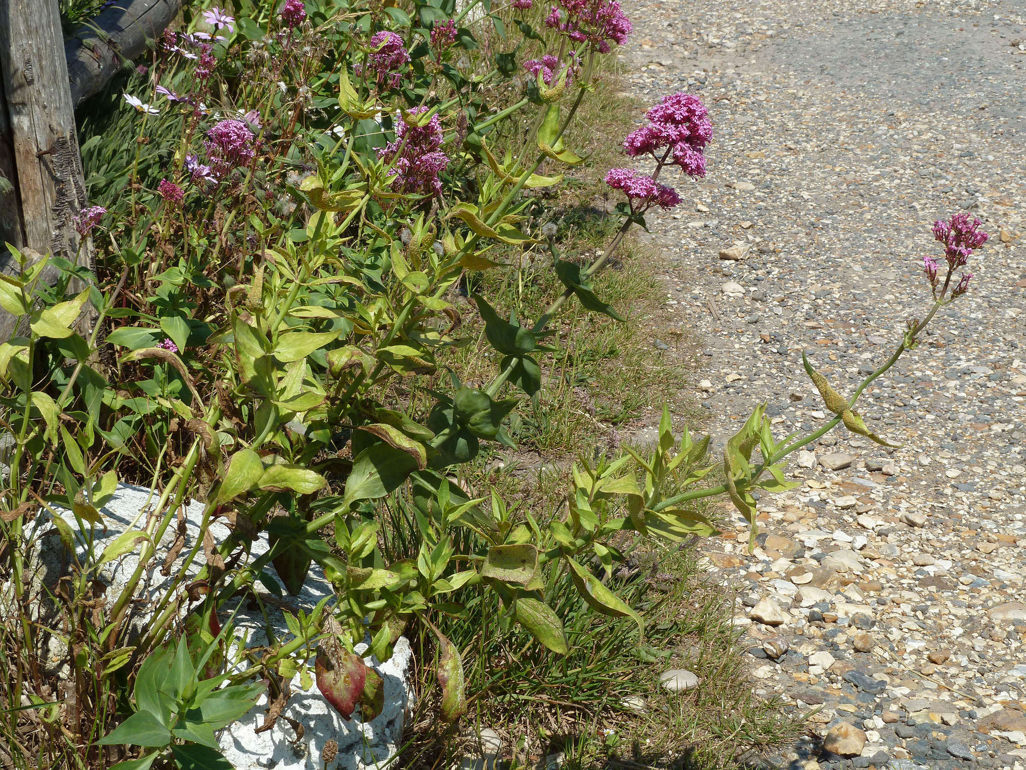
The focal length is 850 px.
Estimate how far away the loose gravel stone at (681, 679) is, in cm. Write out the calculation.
Edge pixels: (660, 682), (698, 678)
True span ≈ 11.0 cm
Span in the image = √((698 − 660)² + (682 − 678)²) = 38 px
Depth = focal length × true span ÷ span in the image = 850 × 11.0 ÷ 38 = 246.1 cm
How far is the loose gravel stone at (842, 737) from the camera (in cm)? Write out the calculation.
Edge pixels: (828, 732), (863, 748)
True span ≈ 10.8 cm
Span in the image = √((863 − 828)² + (748 − 732)²) = 38 px
Depth = focal length × true span ÷ span in the image = 850 × 10.8 ÷ 38 = 241.6 cm
